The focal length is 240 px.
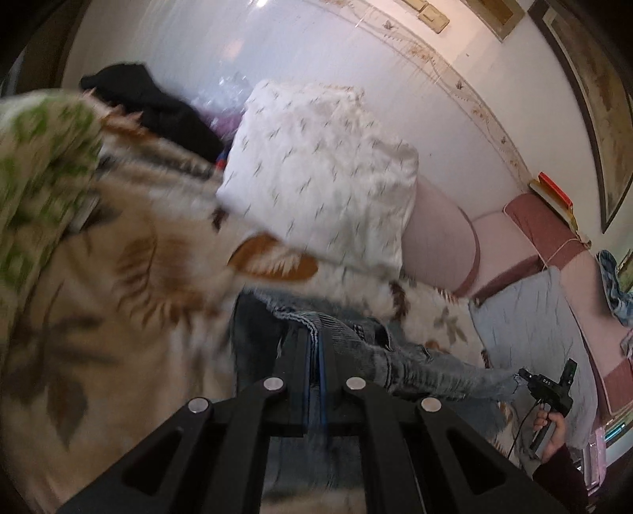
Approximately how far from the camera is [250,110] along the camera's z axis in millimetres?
345

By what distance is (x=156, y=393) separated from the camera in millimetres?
162

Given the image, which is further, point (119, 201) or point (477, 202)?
point (477, 202)

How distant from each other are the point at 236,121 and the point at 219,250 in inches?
11.11

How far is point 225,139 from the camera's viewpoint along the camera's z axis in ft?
1.307

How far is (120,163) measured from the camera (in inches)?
10.62

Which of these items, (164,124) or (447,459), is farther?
(164,124)

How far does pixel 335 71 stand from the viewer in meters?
0.510

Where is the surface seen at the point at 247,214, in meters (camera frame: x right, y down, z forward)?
(-0.104, -0.091, 0.370)

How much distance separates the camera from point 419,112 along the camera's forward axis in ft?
1.931

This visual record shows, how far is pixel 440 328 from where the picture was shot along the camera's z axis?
0.523 metres

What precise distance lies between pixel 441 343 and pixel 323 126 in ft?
1.676

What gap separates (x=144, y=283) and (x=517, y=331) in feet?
2.984

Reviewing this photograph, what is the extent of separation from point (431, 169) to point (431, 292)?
43.7 centimetres

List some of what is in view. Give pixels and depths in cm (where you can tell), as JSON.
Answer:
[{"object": "green patterned cloth", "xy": [35, 166]}, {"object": "cream leaf-print blanket", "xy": [118, 316], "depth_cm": 18.1}, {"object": "white leaf-print pillow", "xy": [324, 178], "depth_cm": 37.0}]

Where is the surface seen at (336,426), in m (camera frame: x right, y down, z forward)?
(0.007, 0.047, 0.063)

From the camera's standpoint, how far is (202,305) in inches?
9.79

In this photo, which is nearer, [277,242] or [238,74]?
[277,242]
